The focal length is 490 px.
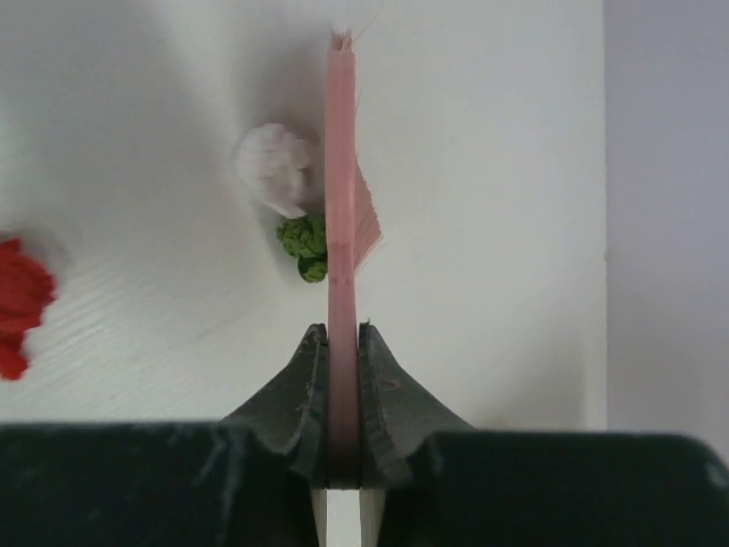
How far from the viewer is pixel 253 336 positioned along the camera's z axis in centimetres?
26.2

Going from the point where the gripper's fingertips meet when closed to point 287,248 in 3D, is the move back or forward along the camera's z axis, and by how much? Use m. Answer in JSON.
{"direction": "forward", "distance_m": 0.107}

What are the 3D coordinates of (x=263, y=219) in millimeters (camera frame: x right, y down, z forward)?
(-51, -27, 247)

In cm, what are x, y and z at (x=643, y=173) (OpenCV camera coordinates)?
(22.0, -7.9, 39.4)

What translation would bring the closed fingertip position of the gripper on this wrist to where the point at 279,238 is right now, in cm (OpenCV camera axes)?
(-3.8, -3.7, 10.4)

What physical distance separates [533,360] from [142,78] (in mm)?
366

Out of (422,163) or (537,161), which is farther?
(537,161)

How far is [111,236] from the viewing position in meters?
0.208

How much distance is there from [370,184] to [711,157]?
0.837 ft

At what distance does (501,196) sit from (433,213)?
6.4cm

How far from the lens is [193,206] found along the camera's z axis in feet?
0.739

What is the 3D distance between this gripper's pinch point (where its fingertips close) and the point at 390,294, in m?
0.164

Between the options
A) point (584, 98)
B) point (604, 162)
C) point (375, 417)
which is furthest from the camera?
point (604, 162)

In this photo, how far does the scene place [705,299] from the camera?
401 millimetres

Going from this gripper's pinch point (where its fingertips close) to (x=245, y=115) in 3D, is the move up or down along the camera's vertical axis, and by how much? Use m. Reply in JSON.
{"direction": "up", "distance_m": 0.093}

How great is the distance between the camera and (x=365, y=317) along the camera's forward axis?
30.5cm

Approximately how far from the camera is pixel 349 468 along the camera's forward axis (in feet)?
0.342

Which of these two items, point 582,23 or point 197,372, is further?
point 582,23

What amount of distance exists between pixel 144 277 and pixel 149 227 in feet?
0.076

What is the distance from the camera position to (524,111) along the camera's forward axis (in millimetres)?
338

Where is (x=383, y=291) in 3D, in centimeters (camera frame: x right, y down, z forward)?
(1.1, 1.1, 30.7)

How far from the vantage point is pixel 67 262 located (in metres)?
0.201

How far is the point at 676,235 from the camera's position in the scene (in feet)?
1.301

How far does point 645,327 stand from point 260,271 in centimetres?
37.7

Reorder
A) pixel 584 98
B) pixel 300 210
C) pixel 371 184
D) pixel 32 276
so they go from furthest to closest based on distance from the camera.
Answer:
pixel 584 98 → pixel 371 184 → pixel 300 210 → pixel 32 276

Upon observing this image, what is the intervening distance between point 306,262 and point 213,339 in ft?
0.204

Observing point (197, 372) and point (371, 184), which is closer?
point (197, 372)
